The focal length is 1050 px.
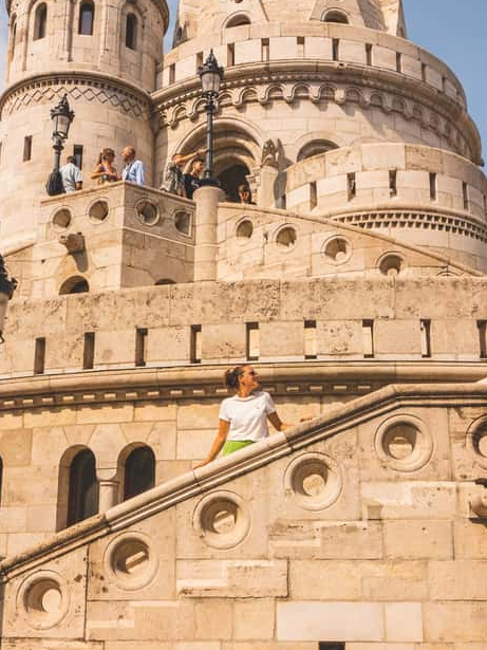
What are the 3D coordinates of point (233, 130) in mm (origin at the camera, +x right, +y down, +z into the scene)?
(-254, -5196, 27834)

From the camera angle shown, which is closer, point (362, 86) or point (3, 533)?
point (3, 533)

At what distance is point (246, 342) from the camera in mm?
11785

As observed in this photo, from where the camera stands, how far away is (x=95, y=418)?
476 inches

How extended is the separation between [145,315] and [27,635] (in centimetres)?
475

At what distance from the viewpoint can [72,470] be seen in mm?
12170

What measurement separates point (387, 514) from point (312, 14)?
80.4 ft

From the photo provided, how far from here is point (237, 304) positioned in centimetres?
1194

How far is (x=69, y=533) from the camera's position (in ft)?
27.6

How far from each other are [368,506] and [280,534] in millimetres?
710

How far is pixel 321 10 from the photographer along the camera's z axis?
1196 inches

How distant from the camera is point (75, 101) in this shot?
91.5 feet

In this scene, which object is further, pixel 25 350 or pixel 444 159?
pixel 444 159

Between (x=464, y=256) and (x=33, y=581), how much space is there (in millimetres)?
14155

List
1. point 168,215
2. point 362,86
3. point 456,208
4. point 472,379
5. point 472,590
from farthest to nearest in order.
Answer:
1. point 362,86
2. point 456,208
3. point 168,215
4. point 472,379
5. point 472,590

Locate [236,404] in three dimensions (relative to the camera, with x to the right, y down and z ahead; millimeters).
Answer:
(-63, 671, 8897)

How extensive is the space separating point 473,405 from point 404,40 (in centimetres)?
2212

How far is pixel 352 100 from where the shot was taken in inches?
1084

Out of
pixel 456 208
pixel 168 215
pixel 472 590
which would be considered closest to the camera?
pixel 472 590

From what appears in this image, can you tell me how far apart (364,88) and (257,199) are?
4.46 metres

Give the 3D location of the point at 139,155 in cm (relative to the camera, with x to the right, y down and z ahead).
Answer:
(-285, -466, 2868)

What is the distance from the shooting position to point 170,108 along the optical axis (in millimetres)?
28947

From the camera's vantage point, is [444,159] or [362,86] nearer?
[444,159]
